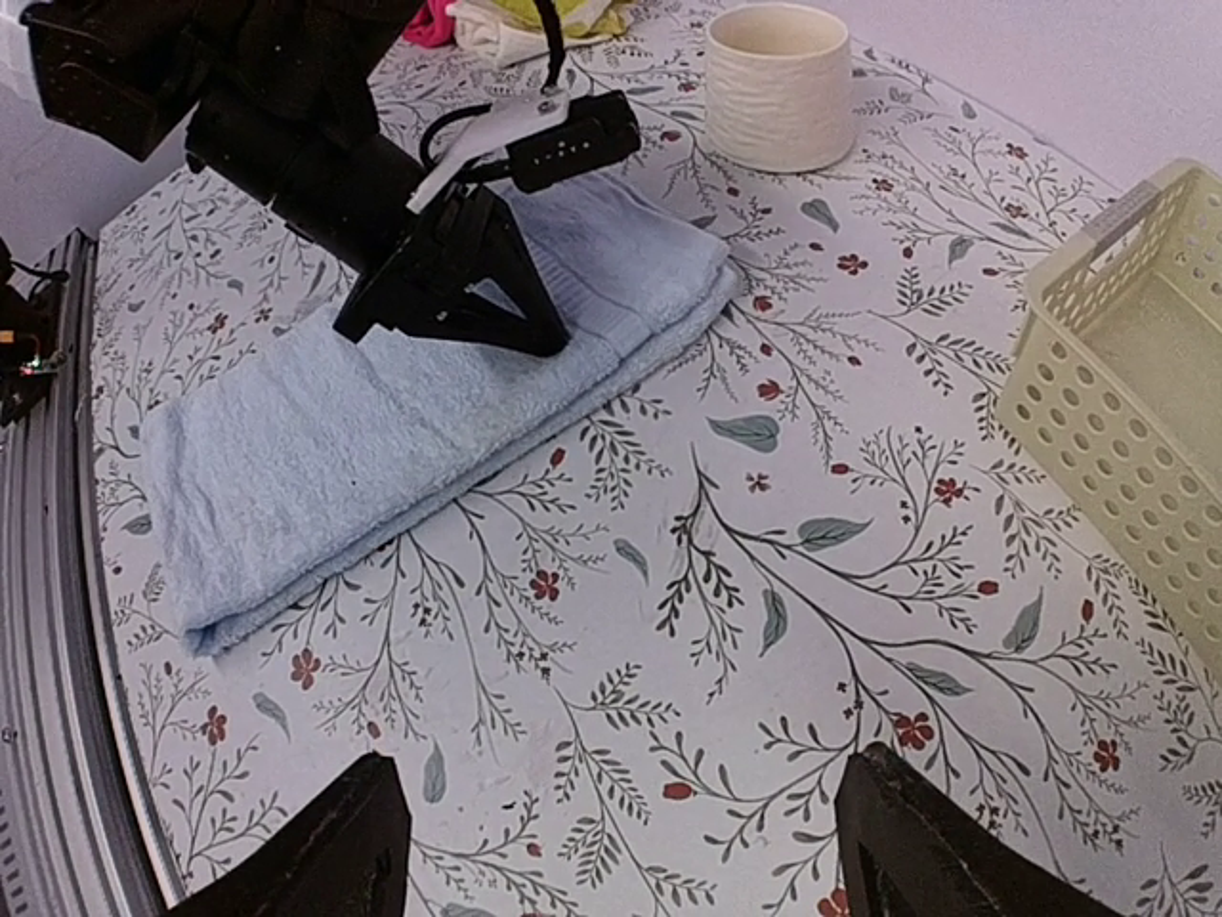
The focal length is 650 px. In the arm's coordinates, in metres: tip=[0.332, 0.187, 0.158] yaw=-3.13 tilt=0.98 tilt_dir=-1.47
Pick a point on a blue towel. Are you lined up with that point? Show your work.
Blue towel: pixel (329, 444)
Spot straight below the gripper: (678, 795)
Gap right in the image ≈ -0.176 m
Gap up in the image ≈ 0.172 m
Image right, in the arm's axes = (cos(yaw), sin(yaw)) = (cos(-3.13), sin(-3.13)) = (-1.000, -0.012)
Image up, in the arm's axes = (-sin(yaw), cos(yaw)) = (0.012, -1.000)
Move = gap right × image right + gap up × image up = -0.176 × (-1.000, -0.012) + 0.172 × (0.012, -1.000) = (0.178, -0.170) m
Goal = tip + move = (0.332, 0.187) + (0.178, -0.170) = (0.510, 0.017) m
Length of the move = √(0.178² + (-0.170)²) = 0.246 m
Lined up (within 0.02 m)? 0.246 ≥ 0.02, so no
